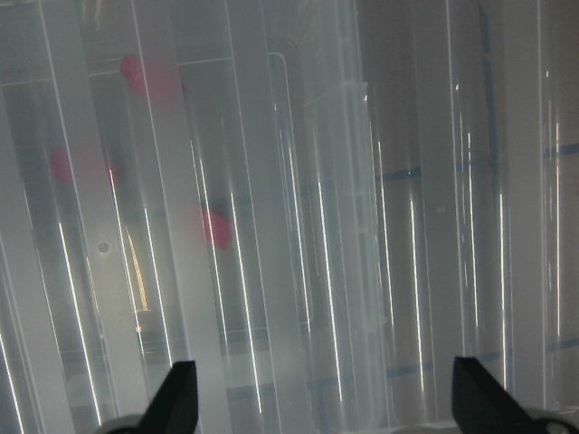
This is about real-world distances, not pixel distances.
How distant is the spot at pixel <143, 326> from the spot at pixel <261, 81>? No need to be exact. 20 centimetres
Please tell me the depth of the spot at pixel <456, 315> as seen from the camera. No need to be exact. 32 centimetres
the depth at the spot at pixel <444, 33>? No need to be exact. 28 centimetres
